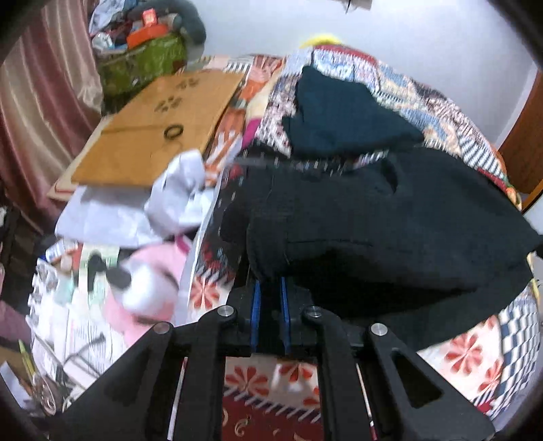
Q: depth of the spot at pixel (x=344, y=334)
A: I'd estimate 0.060 meters.
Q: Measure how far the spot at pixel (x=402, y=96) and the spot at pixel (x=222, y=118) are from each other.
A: Around 0.546 meters, point to point.
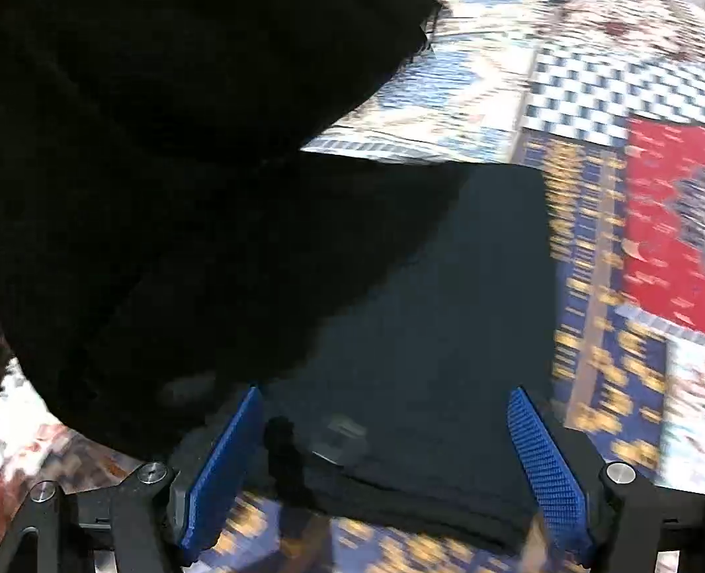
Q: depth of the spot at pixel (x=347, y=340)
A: I'd estimate 0.170 meters.
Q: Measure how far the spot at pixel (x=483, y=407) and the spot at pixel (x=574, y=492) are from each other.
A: Around 0.080 meters, point to point.
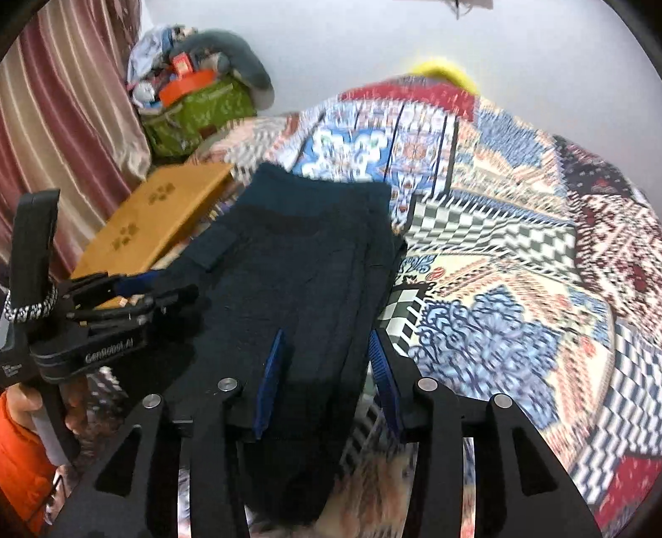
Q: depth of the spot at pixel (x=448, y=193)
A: I'd estimate 0.292 meters.
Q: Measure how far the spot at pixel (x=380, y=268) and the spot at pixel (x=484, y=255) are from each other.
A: Around 0.088 meters, point to point.
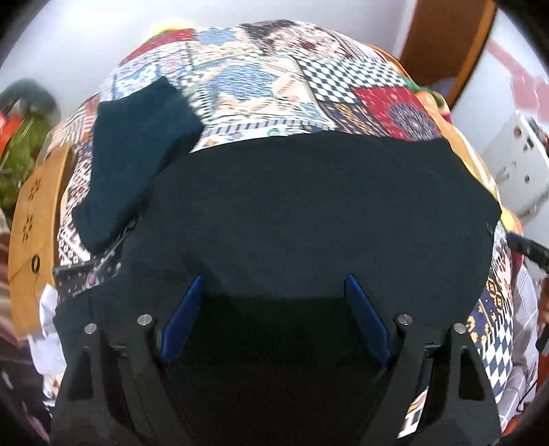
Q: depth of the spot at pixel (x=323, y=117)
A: I'd estimate 0.256 meters.
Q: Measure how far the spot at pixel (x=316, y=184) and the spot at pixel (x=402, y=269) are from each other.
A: Around 0.088 meters, point to point.
